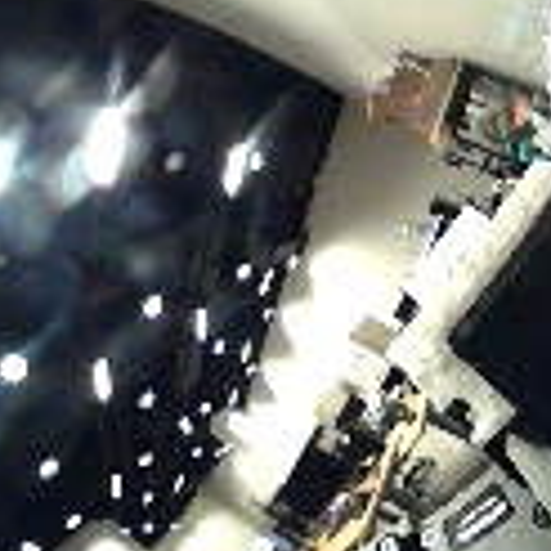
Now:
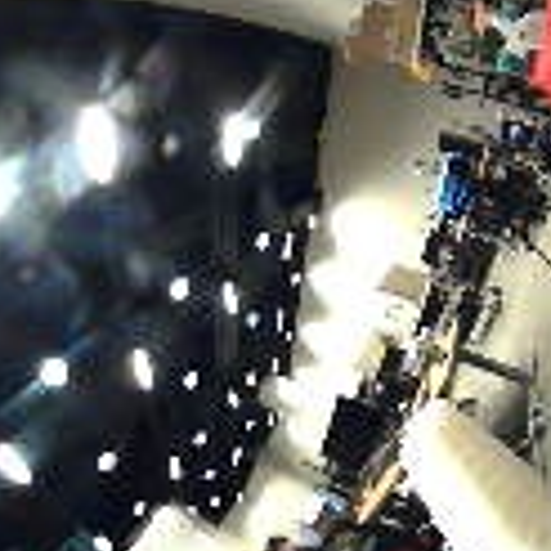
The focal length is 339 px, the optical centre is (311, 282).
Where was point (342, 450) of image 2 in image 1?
[301, 494]
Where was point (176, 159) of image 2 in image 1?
[178, 175]
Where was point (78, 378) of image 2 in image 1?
[38, 379]
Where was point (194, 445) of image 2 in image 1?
[138, 466]
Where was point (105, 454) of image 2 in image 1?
[49, 459]
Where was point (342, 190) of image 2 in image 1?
[328, 236]
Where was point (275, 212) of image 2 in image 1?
[259, 246]
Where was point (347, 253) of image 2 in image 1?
[322, 297]
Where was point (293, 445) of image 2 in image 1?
[238, 482]
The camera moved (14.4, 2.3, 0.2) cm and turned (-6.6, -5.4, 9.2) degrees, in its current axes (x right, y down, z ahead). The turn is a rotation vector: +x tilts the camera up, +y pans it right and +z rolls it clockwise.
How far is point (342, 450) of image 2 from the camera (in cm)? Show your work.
In image 1: (301, 494)
Lens distortion: too large to triangulate
Depth ≈ 241.1 cm
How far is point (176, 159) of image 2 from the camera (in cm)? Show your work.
In image 1: (178, 175)
Lens distortion: too large to triangulate
Depth ≈ 372.6 cm
